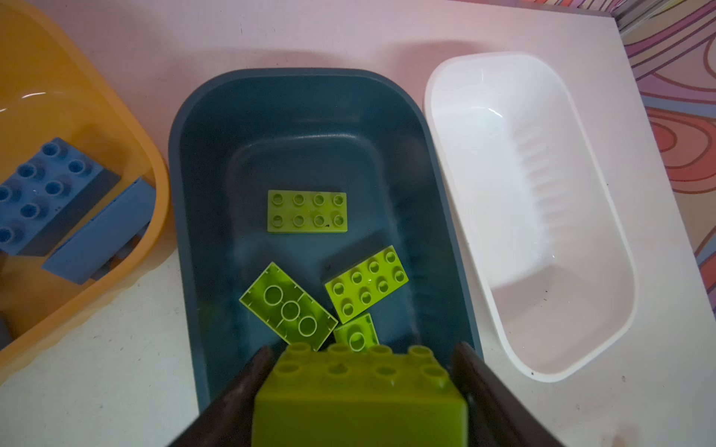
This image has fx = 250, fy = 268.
**Nudging the yellow container at [83, 110] so it sits nearer the image's vertical centre line means moving it which way, left or right?**
Right

**If this photo were printed and then turned round through a full circle, which side would the yellow container at [83, 110] be on, right or left?**
Left

